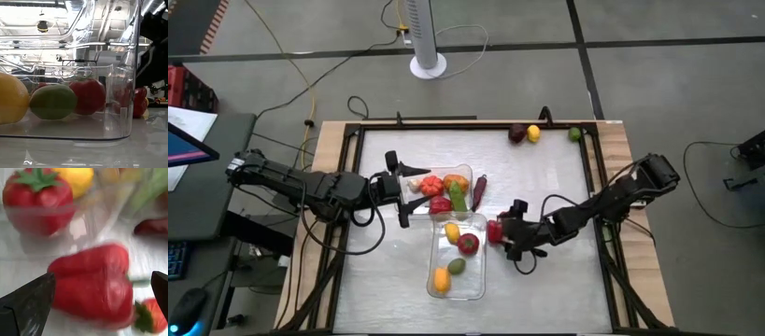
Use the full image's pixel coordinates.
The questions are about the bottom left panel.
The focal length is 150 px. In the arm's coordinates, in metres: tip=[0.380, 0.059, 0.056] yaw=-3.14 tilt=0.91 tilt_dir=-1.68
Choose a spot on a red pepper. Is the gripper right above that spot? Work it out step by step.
Red pepper: at (95, 284)
Where the gripper would land: (102, 279)
Gap right in the image: about -0.005 m
Gap up in the image: about -0.003 m
Image right, in the arm's axes = (cos(yaw), sin(yaw)) = (cos(-3.14), sin(-3.14)) = (-1.000, -0.002)
Image up, in the arm's axes = (-sin(yaw), cos(yaw)) = (0.002, -1.000)
Move = gap right * image right + gap up * image up = -0.005 * (-1.000, -0.002) + (-0.003) * (0.002, -1.000) = (0.005, 0.003) m
Target = tip + move = (0.380, 0.059) + (0.005, 0.003) = (0.385, 0.062) m
Length of the move = sqrt(0.005^2 + 0.003^2) = 0.006 m
Lined up (within 0.02 m)? 0.006 < 0.02, so yes
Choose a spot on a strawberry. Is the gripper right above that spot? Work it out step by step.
Strawberry: at (150, 315)
Where the gripper would land: (102, 279)
Gap right in the image: about 0.053 m
Gap up in the image: about -0.017 m
Image right, in the arm's axes = (cos(yaw), sin(yaw)) = (cos(-3.14), sin(-3.14)) = (-1.000, -0.002)
Image up, in the arm's axes = (-sin(yaw), cos(yaw)) = (0.002, -1.000)
Move = gap right * image right + gap up * image up = 0.053 * (-1.000, -0.002) + (-0.017) * (0.002, -1.000) = (-0.053, 0.017) m
Target = tip + move = (0.380, 0.059) + (-0.053, 0.017) = (0.327, 0.076) m
Length of the move = sqrt((-0.053)^2 + 0.017^2) = 0.056 m
Lined up (within 0.02 m)? 0.056 >= 0.02, so no
